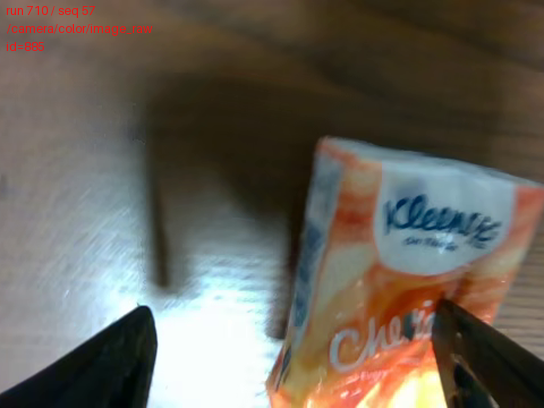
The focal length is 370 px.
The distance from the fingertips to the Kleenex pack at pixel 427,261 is 4.0 cm.
